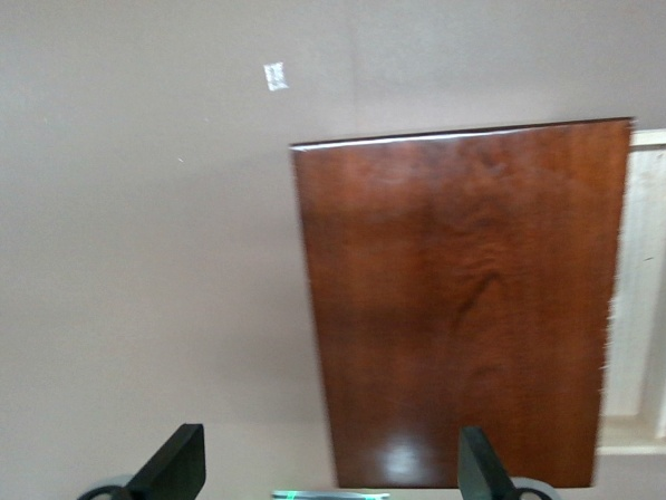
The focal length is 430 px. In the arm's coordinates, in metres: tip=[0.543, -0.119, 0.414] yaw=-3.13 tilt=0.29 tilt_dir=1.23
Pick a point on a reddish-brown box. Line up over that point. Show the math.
Reddish-brown box: at (456, 303)
Spot straight below the gripper: (372, 259)
Offset right in the picture ≈ 0.071 m
Offset up in the picture ≈ -0.038 m
Picture right, in the arm's axes = (cos(yaw), sin(yaw)) = (cos(-3.13), sin(-3.13)) = (-1.000, -0.012)
Picture up, in the arm's axes = (-sin(yaw), cos(yaw)) = (0.012, -1.000)
Move = offset right * picture right + offset up * picture up = 0.071 * (-1.000, -0.012) + (-0.038) * (0.012, -1.000) = (-0.071, 0.037) m
New position = tip + move = (0.543, -0.119) + (-0.071, 0.037) = (0.472, -0.082) m
Length of the move = sqrt((-0.071)^2 + 0.037^2) = 0.080 m
Lined up before moving (within 0.02 m)? 0.080 >= 0.02, so no
